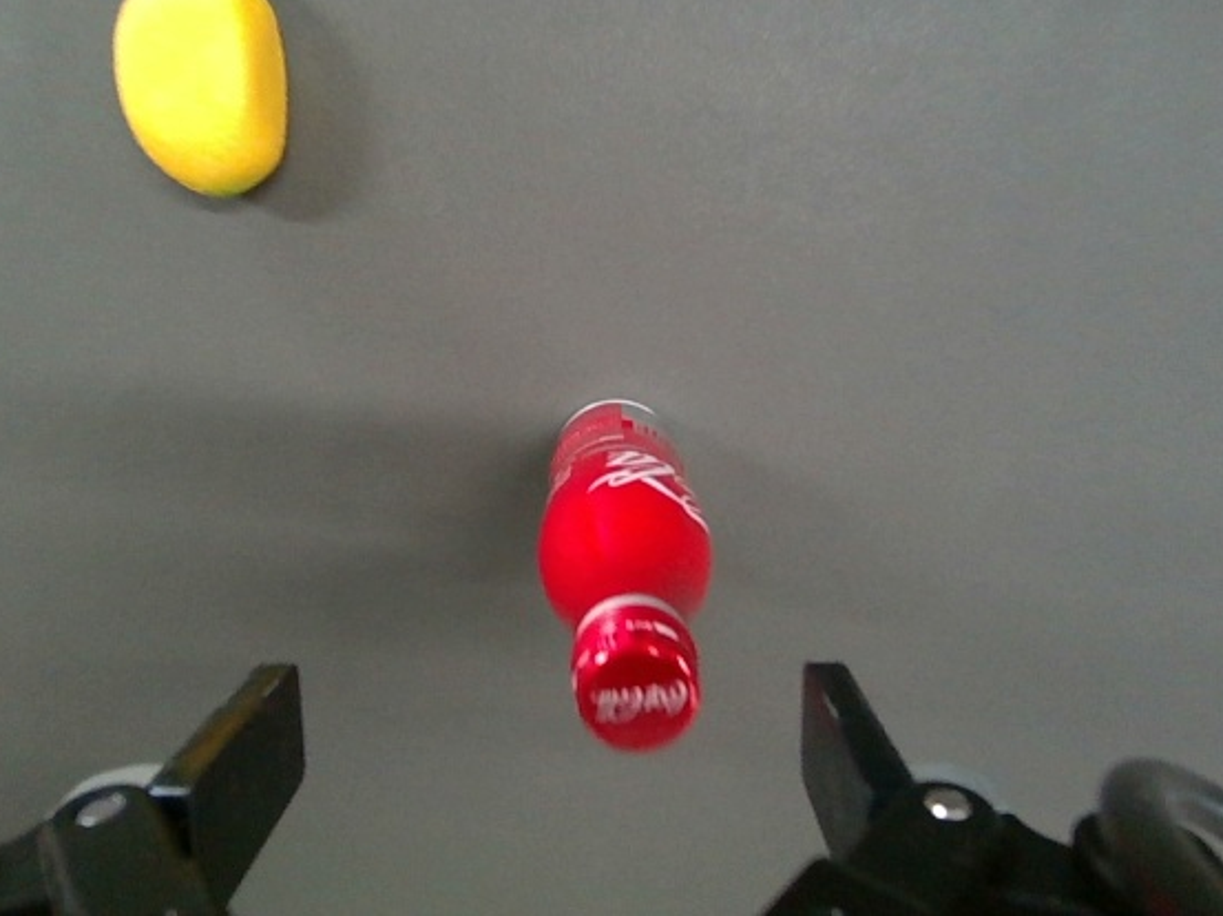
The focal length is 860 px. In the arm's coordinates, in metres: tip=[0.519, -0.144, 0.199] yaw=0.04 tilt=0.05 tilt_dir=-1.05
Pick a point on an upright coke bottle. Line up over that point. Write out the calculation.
Upright coke bottle: at (624, 558)
Spot straight below the gripper: (552, 550)
Error right in the image ≈ 0.017 m
Error up in the image ≈ 0.003 m
Image right, in the arm's axes = (cos(yaw), sin(yaw)) = (cos(0.04), sin(0.04)) = (0.999, 0.040)
Image up, in the arm's axes = (-sin(yaw), cos(yaw)) = (-0.040, 0.999)
Move = error right · image right + error up · image up = 0.017 · (0.999, 0.040) + 0.003 · (-0.040, 0.999) = (0.017, 0.004) m
New position = tip + move = (0.519, -0.144) + (0.017, 0.004) = (0.536, -0.140) m
Length of the move = √(0.017² + 0.004²) = 0.017 m
Already lined up (within 0.02 m)? 0.017 < 0.02, so yes
